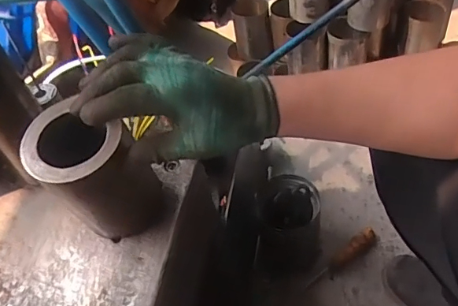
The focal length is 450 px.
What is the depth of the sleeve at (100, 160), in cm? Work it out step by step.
Edge pixels: (38, 115), (156, 219)
Real span ≈ 15.4 cm
Apparent span = √((156 - 38)² + (219 - 115)²) = 157 px
Distance = focal length × real span / apparent span = 450 × 15.4 / 157 = 44.1 cm
